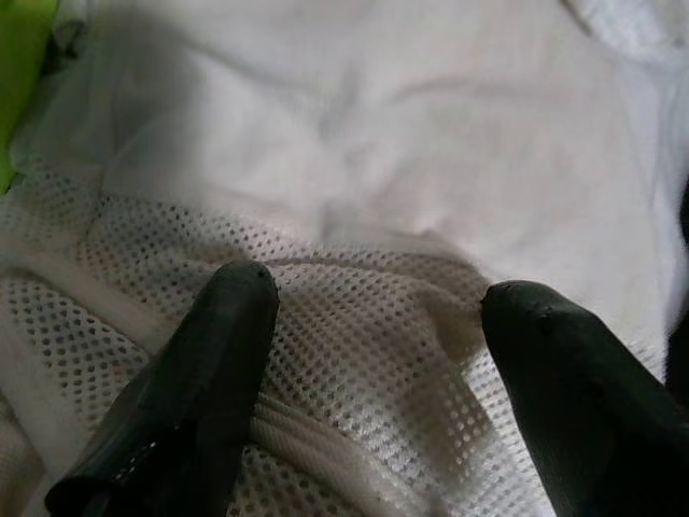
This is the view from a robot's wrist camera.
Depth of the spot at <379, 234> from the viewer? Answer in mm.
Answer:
Maybe 118 mm.
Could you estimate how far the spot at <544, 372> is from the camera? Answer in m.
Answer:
Its depth is about 0.073 m.
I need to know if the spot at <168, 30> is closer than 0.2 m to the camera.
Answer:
yes
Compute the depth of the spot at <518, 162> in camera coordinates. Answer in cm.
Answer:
I'd say 13.5 cm.
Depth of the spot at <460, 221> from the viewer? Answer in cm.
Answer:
Looks like 12.6 cm.
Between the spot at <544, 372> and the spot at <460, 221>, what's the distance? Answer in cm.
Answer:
About 6.1 cm.
